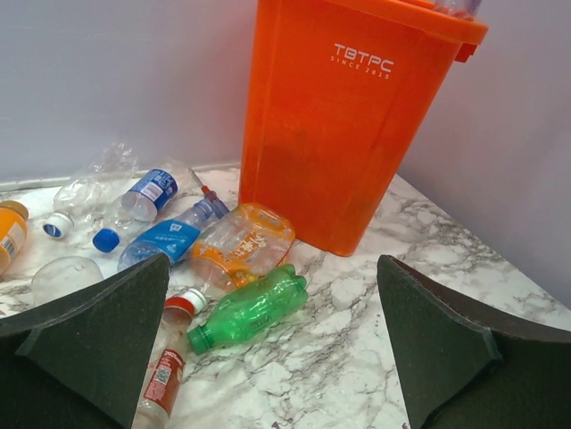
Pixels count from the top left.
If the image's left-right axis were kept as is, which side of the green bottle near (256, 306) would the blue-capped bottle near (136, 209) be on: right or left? left
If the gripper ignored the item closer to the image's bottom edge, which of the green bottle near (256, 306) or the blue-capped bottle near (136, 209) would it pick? the blue-capped bottle
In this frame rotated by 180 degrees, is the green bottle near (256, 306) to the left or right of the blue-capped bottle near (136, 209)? left
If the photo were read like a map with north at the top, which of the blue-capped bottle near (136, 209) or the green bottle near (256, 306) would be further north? the blue-capped bottle
